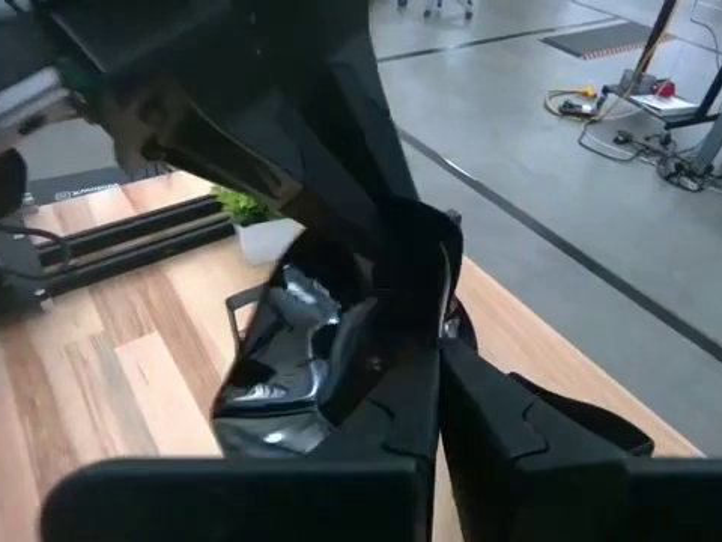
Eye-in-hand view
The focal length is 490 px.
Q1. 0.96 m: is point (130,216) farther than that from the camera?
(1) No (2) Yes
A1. (1)

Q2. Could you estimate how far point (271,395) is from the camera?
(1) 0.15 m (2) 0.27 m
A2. (1)

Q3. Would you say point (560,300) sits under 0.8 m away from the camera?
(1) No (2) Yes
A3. (1)

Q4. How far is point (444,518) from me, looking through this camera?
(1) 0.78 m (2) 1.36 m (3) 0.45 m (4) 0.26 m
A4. (4)

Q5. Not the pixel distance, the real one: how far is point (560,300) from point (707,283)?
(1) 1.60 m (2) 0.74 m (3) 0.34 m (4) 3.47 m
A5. (2)

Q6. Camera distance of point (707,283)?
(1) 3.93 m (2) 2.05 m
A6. (2)

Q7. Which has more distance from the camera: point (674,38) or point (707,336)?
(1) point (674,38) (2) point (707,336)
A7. (1)

